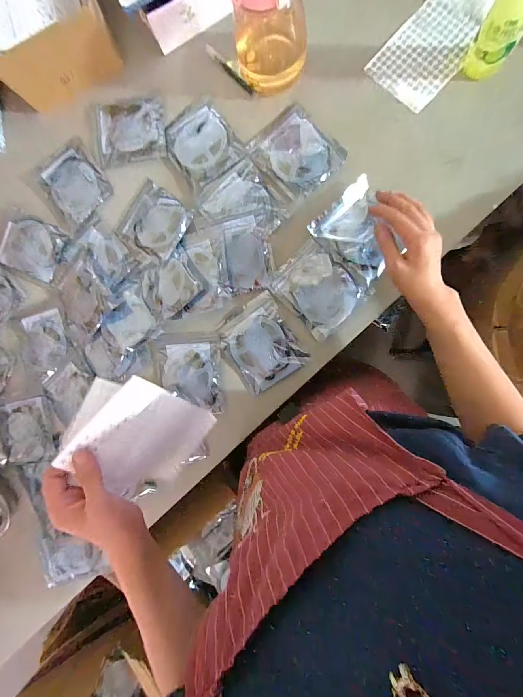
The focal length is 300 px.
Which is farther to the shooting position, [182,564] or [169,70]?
[182,564]

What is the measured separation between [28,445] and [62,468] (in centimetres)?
36.7

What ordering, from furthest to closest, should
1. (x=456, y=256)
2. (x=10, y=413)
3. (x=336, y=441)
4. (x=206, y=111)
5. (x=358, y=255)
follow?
1. (x=456, y=256)
2. (x=10, y=413)
3. (x=206, y=111)
4. (x=358, y=255)
5. (x=336, y=441)

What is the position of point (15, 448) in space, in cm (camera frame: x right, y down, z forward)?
(-50.0, 20.2, 62.5)

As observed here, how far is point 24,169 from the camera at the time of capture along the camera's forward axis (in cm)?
64.5

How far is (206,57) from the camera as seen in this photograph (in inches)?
22.48

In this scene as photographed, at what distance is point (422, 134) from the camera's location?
52.7cm

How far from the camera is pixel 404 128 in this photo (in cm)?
53.2

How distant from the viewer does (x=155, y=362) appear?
0.584 metres

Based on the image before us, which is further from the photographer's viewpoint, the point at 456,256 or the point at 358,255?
the point at 456,256

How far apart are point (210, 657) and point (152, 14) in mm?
881

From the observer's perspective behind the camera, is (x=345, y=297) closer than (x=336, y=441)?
No

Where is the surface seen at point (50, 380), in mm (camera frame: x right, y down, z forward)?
(-418, 63, 607)

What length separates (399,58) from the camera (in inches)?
20.75

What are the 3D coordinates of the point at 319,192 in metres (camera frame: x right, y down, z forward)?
(0.104, -0.278, 0.537)

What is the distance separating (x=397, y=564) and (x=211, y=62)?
31.44 inches

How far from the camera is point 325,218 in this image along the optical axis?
0.523m

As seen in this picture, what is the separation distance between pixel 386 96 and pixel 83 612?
1682mm

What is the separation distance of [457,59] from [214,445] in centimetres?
79.6

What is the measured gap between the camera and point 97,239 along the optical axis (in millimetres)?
596

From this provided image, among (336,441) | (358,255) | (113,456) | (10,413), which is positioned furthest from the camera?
(10,413)

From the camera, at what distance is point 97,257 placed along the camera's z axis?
23.17 inches

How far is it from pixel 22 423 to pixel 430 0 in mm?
1084
